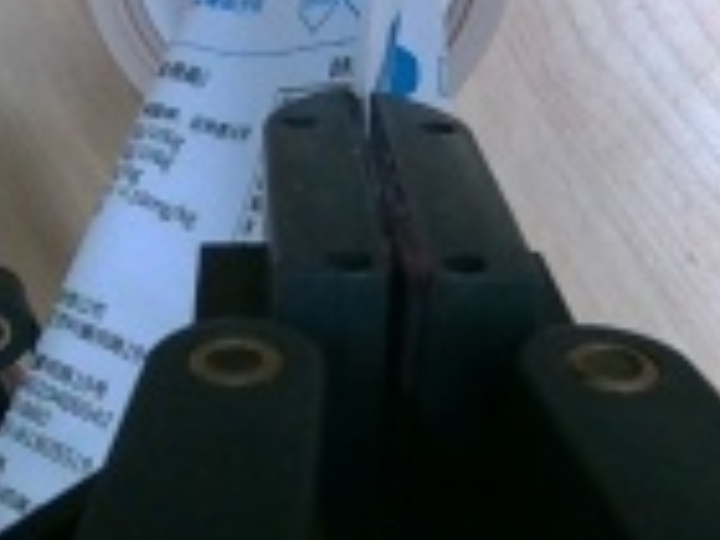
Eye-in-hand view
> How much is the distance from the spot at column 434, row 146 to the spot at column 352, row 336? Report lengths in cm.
Roughly 3.1 cm.
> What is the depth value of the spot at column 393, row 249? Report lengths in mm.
Close to 89 mm.
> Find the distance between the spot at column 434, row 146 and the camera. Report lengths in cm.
That's 10.9 cm.
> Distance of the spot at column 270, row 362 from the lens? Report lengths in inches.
About 2.9 in.
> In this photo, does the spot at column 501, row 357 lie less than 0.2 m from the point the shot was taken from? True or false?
True
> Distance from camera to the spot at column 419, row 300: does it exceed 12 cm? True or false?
False
